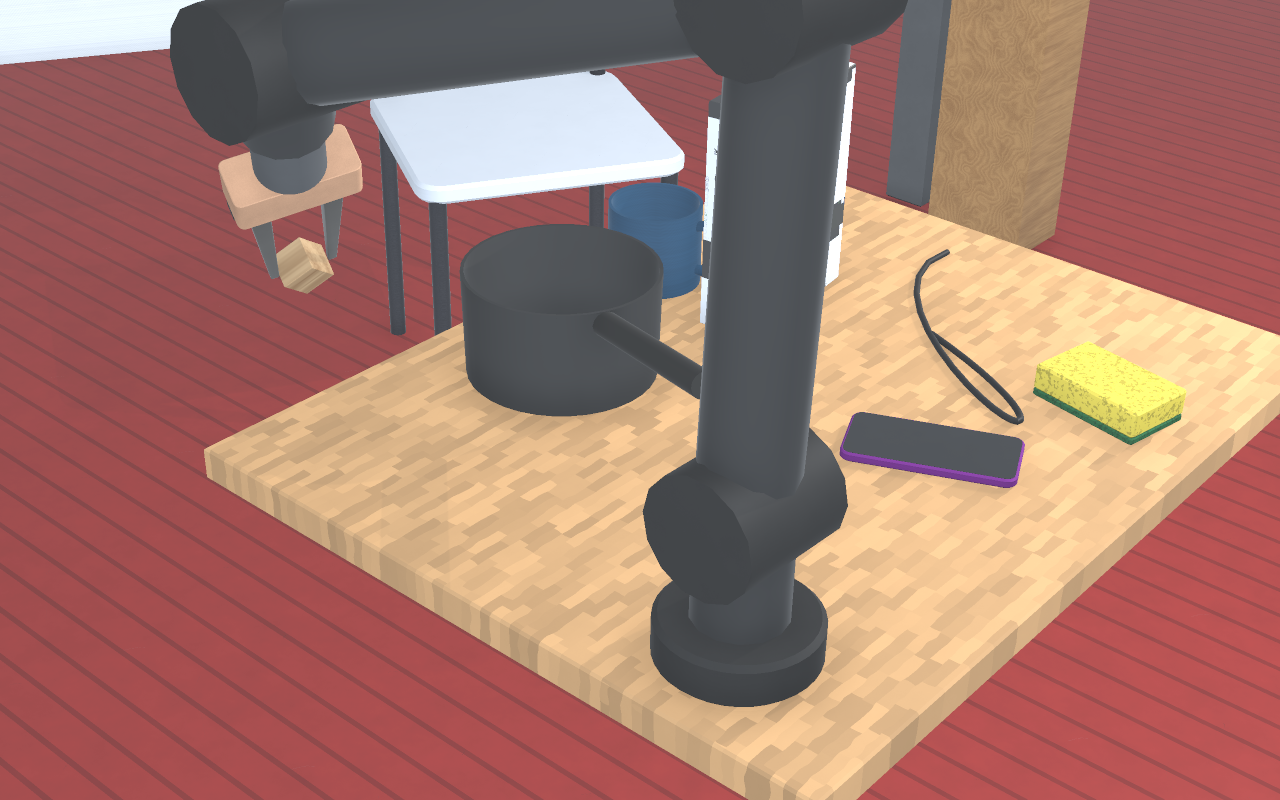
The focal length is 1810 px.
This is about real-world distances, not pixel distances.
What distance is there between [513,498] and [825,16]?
559 mm

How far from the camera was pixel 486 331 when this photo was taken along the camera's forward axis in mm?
1471

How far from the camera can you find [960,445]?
4.737 feet

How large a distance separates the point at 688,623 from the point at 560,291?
0.49m

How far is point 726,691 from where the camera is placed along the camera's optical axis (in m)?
1.17

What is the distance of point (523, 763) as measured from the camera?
2.33m

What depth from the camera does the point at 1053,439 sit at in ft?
4.82

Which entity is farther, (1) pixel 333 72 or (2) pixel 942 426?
(2) pixel 942 426

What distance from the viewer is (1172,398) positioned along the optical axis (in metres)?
1.47

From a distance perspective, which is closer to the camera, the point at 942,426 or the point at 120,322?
the point at 942,426

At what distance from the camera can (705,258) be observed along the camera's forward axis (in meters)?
1.59

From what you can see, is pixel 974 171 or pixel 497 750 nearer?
pixel 497 750

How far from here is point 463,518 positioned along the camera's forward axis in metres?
1.36

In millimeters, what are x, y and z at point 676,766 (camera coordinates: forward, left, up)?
(2336, -47, -474)

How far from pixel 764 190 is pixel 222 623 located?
175.2 centimetres

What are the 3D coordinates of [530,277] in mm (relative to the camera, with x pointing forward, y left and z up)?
(1596, 97, 108)

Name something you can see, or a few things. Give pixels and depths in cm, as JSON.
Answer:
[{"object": "block", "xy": [303, 265], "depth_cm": 139.8}]

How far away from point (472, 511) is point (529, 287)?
29.9 cm
